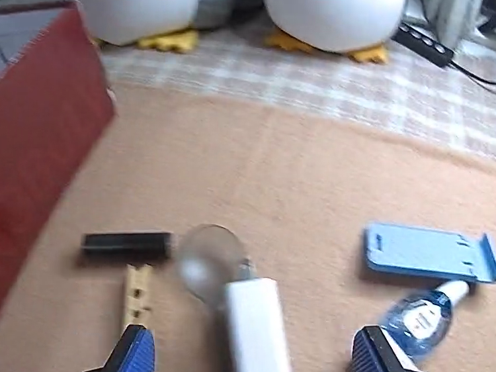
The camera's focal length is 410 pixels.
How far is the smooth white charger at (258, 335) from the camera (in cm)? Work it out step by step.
True size ≈ 2.3 cm
Edge pixels: (230, 339), (284, 332)
Apparent size = sqrt((284 - 230)^2 + (339 - 332)^2) = 54 px
Depth = focal length * true size / apparent size = 410 * 2.3 / 54 = 17.5 cm
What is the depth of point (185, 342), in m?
0.20
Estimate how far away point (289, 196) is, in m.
0.25
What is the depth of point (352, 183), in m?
0.25
